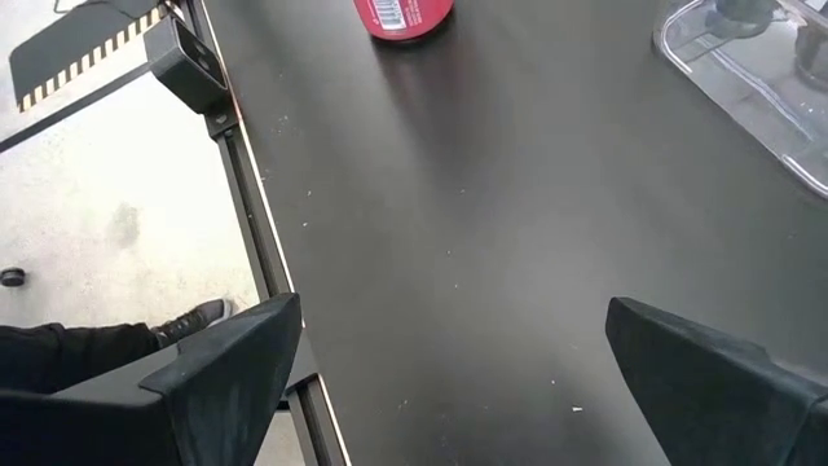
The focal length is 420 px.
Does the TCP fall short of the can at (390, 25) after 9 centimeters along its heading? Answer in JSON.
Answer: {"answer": true}
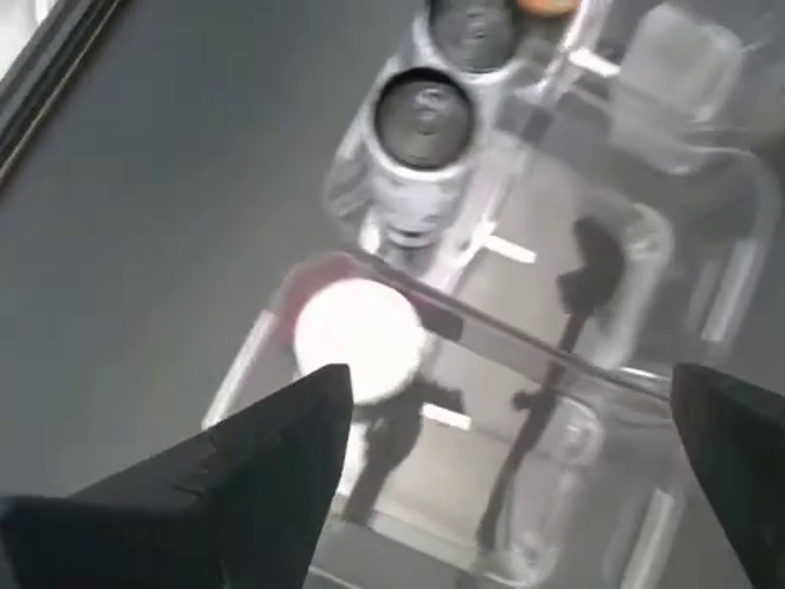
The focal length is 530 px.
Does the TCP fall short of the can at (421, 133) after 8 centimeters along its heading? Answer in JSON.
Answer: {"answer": true}
